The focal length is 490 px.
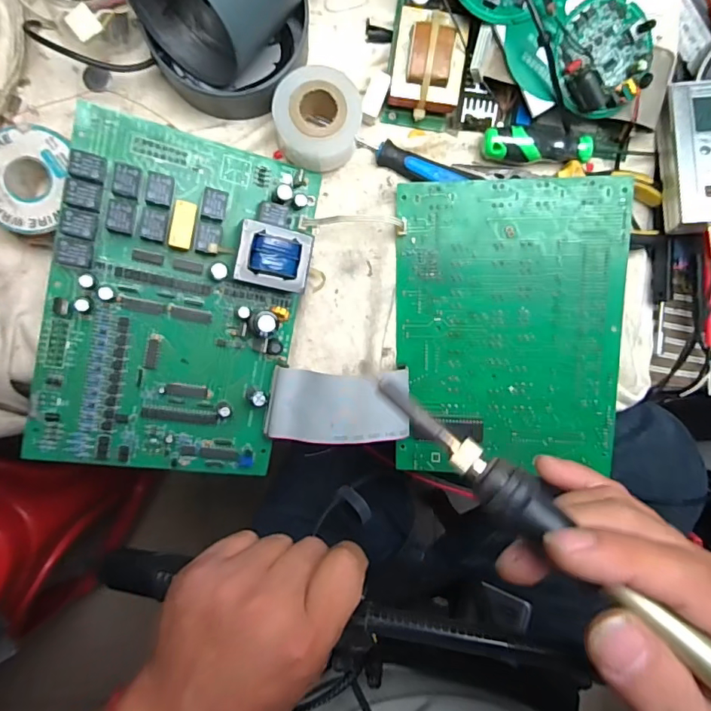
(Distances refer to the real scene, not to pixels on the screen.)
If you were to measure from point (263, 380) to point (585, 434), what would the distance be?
0.24 m

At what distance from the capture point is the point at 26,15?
0.32 meters

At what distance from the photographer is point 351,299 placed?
0.37m

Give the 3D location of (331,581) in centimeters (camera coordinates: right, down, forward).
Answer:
(-1.2, 11.1, 24.1)

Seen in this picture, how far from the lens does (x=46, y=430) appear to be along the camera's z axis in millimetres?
313

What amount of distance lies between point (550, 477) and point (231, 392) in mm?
221

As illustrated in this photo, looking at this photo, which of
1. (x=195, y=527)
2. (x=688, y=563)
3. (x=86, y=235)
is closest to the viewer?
(x=688, y=563)

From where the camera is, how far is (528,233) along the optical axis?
0.34m

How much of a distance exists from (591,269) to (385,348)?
6.17 inches

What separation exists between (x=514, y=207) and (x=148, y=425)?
0.30 metres

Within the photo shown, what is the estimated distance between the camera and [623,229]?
335mm

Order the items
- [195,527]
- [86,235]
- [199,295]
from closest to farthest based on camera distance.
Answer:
1. [86,235]
2. [199,295]
3. [195,527]

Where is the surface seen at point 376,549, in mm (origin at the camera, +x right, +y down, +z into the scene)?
(21, 197, 496)

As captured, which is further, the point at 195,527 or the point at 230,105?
the point at 195,527

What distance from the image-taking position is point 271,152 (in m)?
0.36

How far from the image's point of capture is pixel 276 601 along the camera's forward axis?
240 millimetres

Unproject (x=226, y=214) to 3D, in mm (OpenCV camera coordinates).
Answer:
(-89, -98, 338)

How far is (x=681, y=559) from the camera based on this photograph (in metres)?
0.16

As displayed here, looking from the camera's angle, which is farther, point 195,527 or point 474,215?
point 195,527

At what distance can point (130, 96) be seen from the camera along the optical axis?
34.2cm

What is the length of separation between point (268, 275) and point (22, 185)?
175 mm

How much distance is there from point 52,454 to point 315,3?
0.36 m
